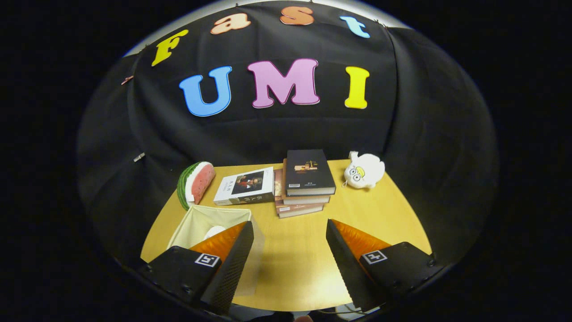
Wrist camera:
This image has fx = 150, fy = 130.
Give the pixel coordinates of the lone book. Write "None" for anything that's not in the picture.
(245, 186)
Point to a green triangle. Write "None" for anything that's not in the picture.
None
